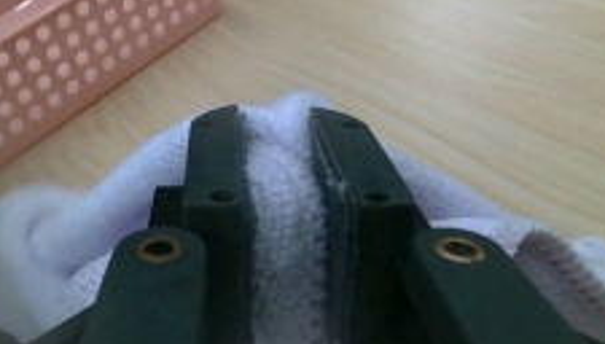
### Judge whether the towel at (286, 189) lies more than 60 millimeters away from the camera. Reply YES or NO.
YES

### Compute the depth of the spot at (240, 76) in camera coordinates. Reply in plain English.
392 millimeters.

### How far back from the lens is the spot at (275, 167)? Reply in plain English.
88 millimeters from the camera.

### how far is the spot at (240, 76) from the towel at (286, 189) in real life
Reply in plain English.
Roughly 317 millimeters.

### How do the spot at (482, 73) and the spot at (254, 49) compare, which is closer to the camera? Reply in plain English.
The spot at (482, 73), I think.

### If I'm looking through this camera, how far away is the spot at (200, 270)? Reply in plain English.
Maybe 63 millimeters.

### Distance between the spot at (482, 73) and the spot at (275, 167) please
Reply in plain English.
Approximately 294 millimeters.

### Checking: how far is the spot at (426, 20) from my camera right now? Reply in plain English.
Around 397 millimeters.

